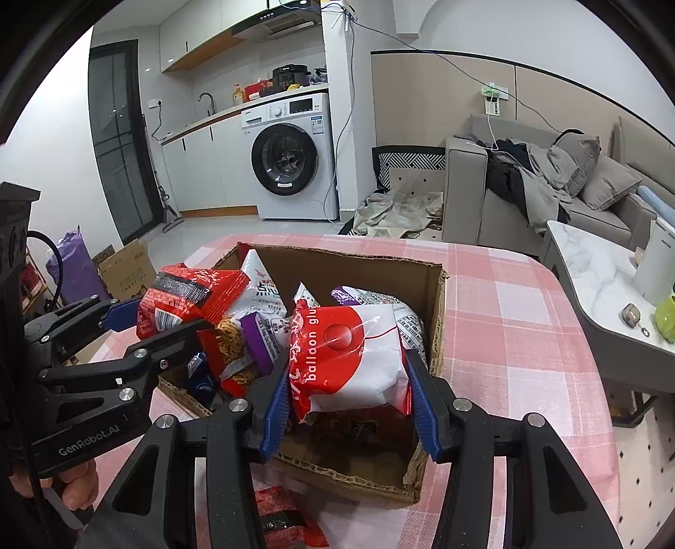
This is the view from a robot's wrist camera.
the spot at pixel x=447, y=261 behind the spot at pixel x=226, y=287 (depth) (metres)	0.30
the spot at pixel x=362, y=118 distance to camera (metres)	1.86
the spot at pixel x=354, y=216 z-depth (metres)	2.14
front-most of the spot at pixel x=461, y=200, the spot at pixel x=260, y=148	spot at pixel x=461, y=200
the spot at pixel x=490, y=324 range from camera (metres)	0.32
